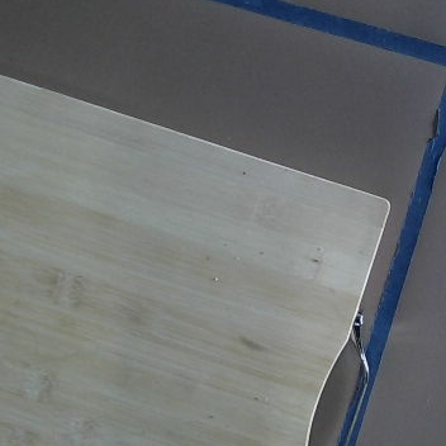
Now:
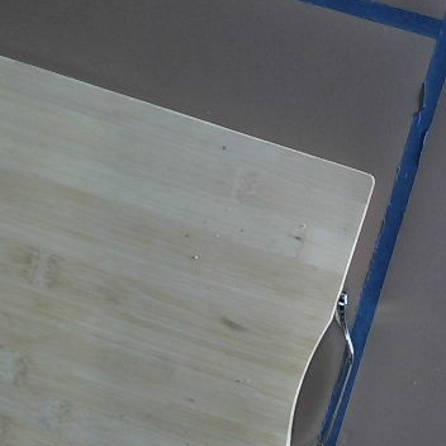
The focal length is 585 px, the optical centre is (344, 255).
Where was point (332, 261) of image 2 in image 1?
[349, 283]
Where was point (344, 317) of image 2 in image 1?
[359, 337]
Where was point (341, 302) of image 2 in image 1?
[357, 322]
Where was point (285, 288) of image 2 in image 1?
[303, 309]
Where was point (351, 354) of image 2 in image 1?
[366, 373]
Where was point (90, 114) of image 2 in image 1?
[114, 140]
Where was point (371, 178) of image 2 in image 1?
[387, 202]
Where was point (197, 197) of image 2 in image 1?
[217, 220]
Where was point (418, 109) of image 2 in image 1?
[432, 135]
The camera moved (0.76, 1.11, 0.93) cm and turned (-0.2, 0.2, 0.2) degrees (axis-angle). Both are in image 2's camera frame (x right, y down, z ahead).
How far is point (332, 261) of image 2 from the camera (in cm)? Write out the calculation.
Match in image 1: (349, 283)
Lens distortion: small
With the camera's turn undone = (349, 283) rotated by (0.2, -0.2, -0.2) degrees = (347, 281)
Disparity in y = 281 - 261 = 20 px
Pixels from centre = 281 - 255 = 26 px
Depth = (focal length * move down - pixels from centre * move ahead) / disparity = (585 * 1.11 - 26 * 0.93) / 20 = (649.35 - 24.18) / 20 = 625.17 / 20 = 31.3 cm
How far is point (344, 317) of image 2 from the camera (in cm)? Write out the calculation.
Match in image 1: (359, 337)
Lens distortion: small
With the camera's turn undone = (359, 337) rotated by (0.2, -0.2, -0.2) degrees = (357, 335)
Disparity in y = 335 - 317 = 18 px
Pixels from centre = 335 - 255 = 80 px
Depth = (focal length * move down - pixels from centre * move ahead) / disparity = (585 * 1.11 - 80 * 0.93) / 18 = (649.35 - 74.4) / 18 = 574.95 / 18 = 31.9 cm
